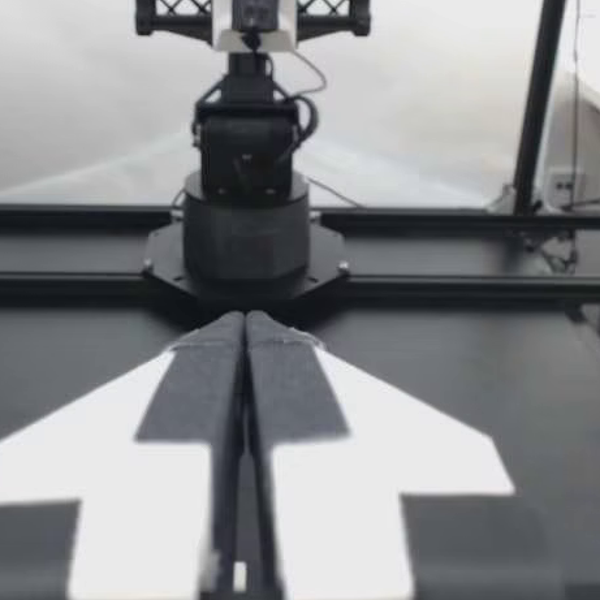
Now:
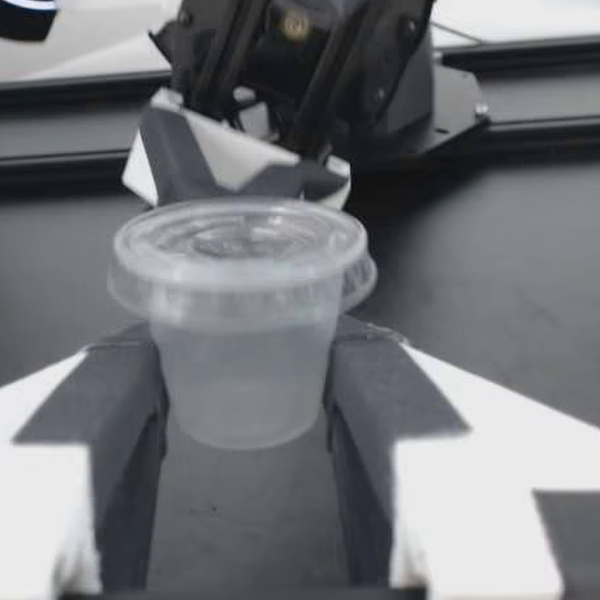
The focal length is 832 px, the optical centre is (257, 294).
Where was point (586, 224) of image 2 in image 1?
[407, 357]
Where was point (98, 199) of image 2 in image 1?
[40, 313]
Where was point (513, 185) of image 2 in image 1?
[360, 324]
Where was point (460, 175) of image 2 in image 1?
[323, 313]
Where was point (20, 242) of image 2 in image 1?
out of view
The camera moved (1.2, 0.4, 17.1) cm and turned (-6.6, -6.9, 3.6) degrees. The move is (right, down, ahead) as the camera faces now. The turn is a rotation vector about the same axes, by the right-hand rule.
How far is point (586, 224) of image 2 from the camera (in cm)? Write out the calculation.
Match in image 1: (407, 357)
Lens distortion: small
Without the rotation = (407, 357) rotated by (6.6, 6.9, -3.6) degrees = (514, 248)
Disparity in x = 514 - 586 = -72 px
Pixels from centre = 514 - 257 = 257 px
Depth = (focal length * move right - pixels from centre * move ahead) / disparity = (832 * 1.2 - 257 * 17.1) / (-72) = (998.4 - 4394.7) / (-72) = -3396.3 / (-72) = 47.2 cm
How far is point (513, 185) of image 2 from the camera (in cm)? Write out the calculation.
Match in image 1: (360, 324)
Lens distortion: small
Without the rotation = (360, 324) rotated by (6.6, 6.9, -3.6) degrees = (463, 218)
Disparity in x = 463 - 513 = -50 px
Pixels from centre = 463 - 257 = 206 px
Depth = (focal length * move right - pixels from centre * move ahead) / disparity = (832 * 1.2 - 206 * 17.1) / (-50) = (998.4 - 3522.6) / (-50) = -2524.2 / (-50) = 50.5 cm
